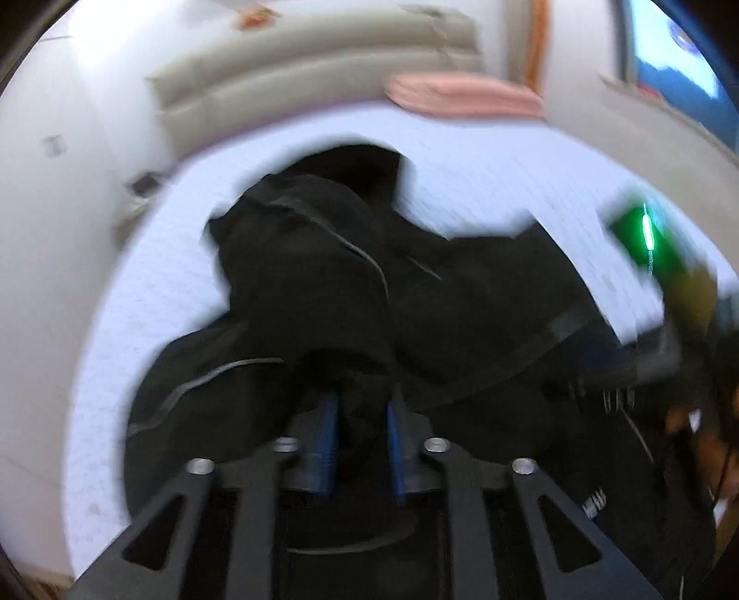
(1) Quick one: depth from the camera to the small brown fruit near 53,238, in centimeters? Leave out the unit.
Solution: Not in this picture
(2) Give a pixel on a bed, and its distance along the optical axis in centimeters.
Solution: 153,286, 41.4 centimeters
